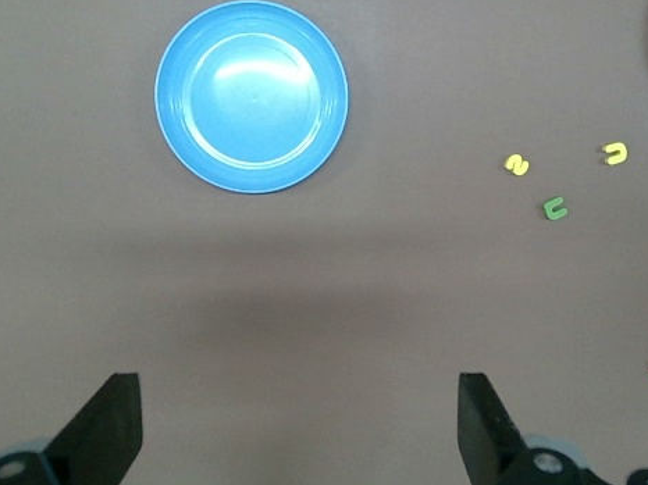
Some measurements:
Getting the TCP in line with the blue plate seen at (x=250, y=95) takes 8.0 centimetres left and 11.7 centimetres up.
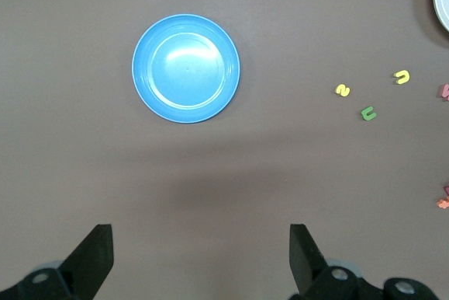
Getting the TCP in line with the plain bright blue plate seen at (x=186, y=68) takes 5.6 centimetres left and 11.8 centimetres up.
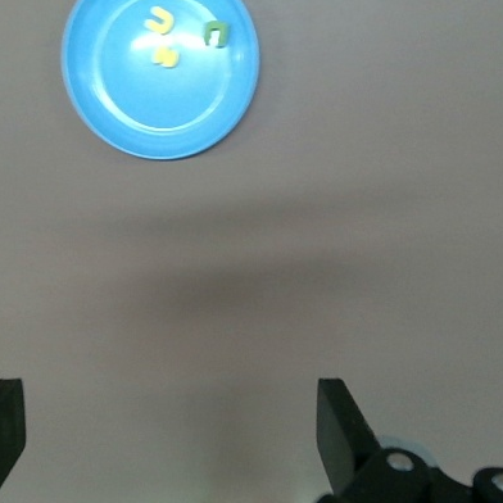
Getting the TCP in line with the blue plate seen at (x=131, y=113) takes 6.7 centimetres left and 12.2 centimetres up.
